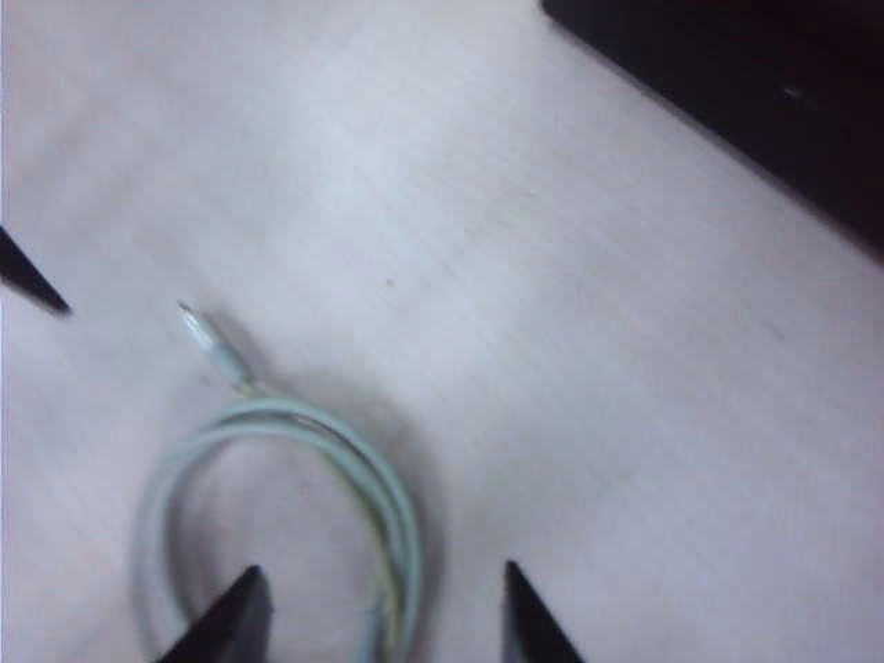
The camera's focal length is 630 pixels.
In the left-right direction, how far is the coil at (276, 511) from the fingers? Answer in a sentence. Answer: The TCP must translate sideways to align with the coil at (276, 511), by 39mm left.
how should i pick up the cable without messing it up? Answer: pinch the bundled strands together and lift gently
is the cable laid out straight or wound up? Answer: it's wound up into a loop, with one end sticking out.
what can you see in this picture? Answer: there's a pale greenish cable on a light surface, a dark object in the top right corner, and dark gripper tips at the edges.
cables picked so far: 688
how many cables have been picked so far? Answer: 688 cables
